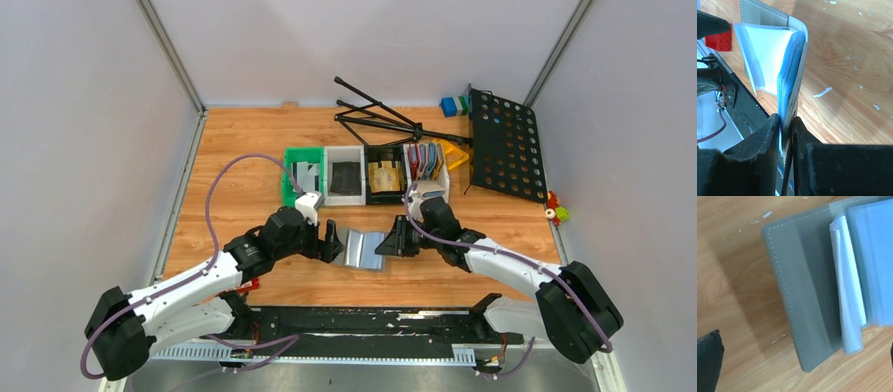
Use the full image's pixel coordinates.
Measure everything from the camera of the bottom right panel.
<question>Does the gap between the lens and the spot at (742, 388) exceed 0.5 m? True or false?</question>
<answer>false</answer>
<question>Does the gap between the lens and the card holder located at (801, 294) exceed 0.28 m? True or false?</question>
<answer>false</answer>
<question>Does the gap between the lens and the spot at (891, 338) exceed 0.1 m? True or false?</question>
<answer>true</answer>
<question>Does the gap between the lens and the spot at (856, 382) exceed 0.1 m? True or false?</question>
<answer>true</answer>
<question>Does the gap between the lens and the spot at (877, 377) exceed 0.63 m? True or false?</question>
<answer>false</answer>
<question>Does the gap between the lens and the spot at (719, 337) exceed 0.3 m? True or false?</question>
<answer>false</answer>
